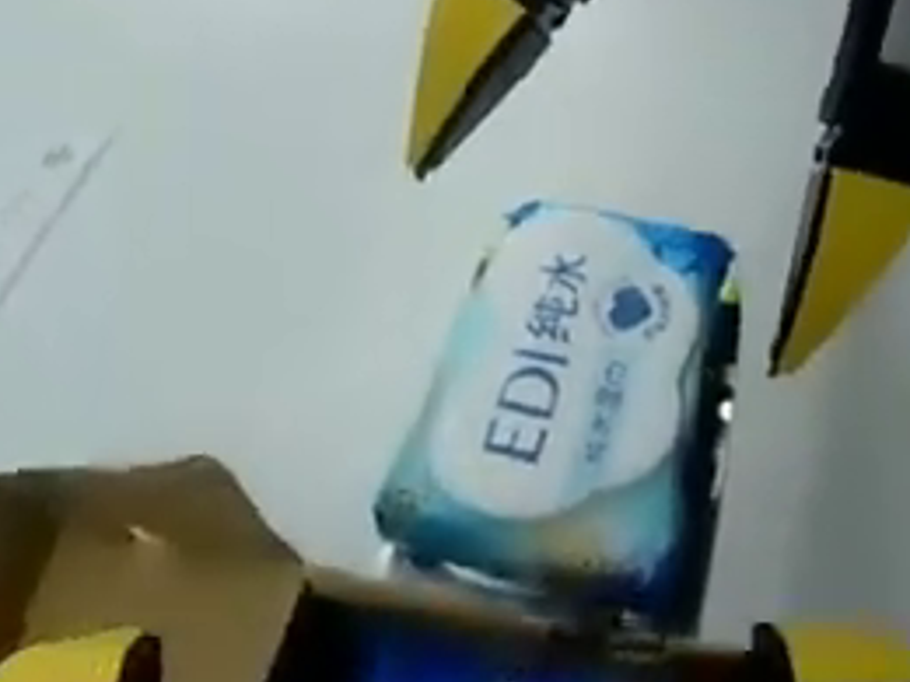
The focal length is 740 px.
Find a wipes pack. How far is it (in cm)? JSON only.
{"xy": [568, 396], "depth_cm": 22.2}
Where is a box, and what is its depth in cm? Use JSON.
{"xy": [78, 554], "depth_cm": 24.9}
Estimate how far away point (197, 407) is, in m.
0.307
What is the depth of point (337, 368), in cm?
31.2
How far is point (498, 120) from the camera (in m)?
0.394
